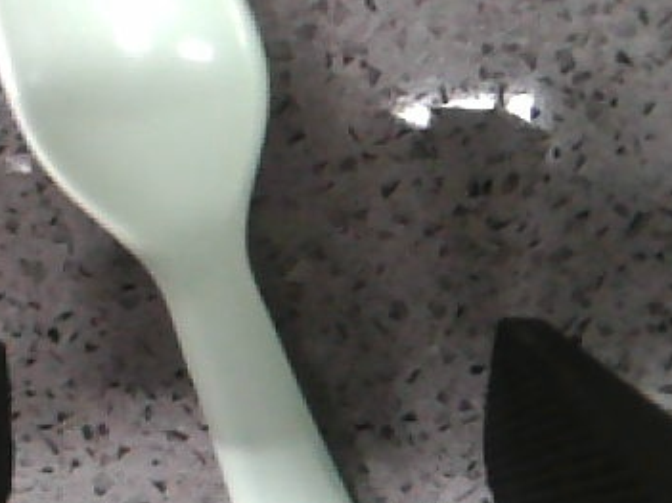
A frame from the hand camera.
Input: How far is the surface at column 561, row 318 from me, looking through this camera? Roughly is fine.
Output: Roughly 15 cm
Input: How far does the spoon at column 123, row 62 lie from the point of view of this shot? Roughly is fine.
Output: Roughly 12 cm
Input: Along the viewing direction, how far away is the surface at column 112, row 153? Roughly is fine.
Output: Roughly 13 cm
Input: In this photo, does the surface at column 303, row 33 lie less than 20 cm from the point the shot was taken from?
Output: Yes
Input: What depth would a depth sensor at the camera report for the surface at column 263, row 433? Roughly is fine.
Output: Roughly 14 cm
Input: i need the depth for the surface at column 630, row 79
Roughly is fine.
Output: Roughly 14 cm
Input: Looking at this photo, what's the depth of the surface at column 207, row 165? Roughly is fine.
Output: Roughly 13 cm
